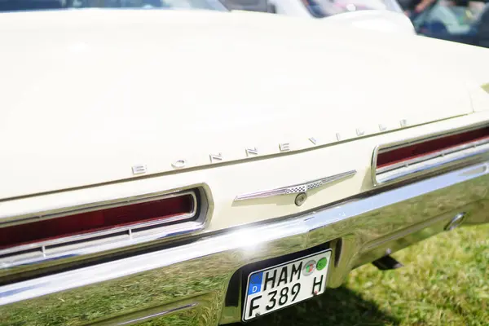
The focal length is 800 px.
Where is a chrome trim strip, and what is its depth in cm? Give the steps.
Pixel: (297, 187)
Edges: (235, 200), (355, 173)
Apparent size = √((355 - 235)² + (200 - 173)²) = 123 px
Actual size ≈ 35.0 cm
Distance from the camera = focal length × actual size / apparent size = 800 × 35.0 / 123 = 227.6 cm
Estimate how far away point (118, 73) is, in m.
2.20
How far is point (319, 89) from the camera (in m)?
2.37
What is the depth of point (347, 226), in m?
2.41
